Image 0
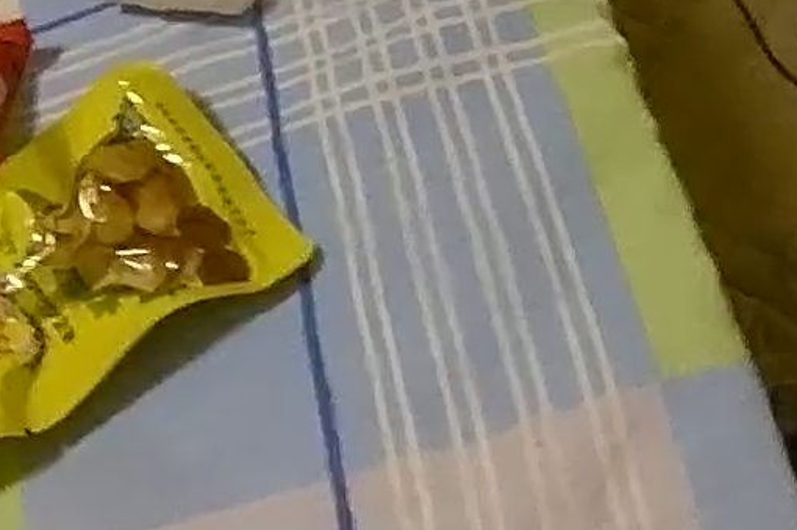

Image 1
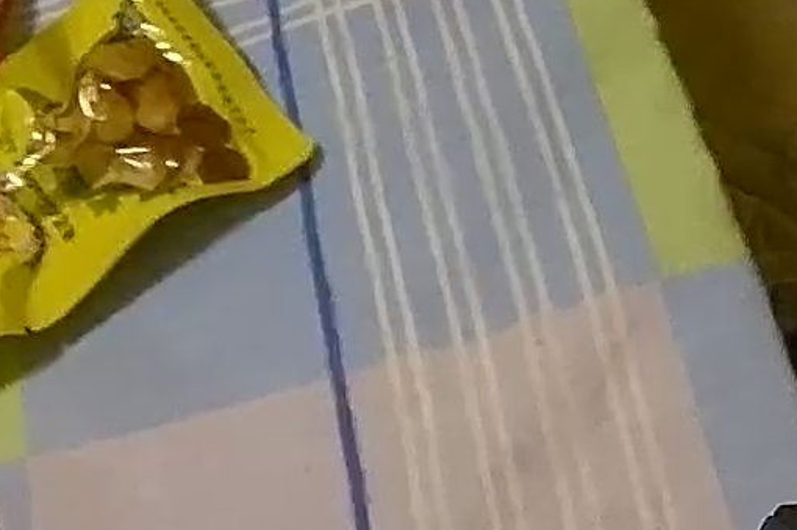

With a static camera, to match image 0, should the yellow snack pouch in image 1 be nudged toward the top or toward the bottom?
Toward the bottom

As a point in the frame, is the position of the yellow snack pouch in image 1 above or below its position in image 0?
Above

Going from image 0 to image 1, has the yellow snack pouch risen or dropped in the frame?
Risen

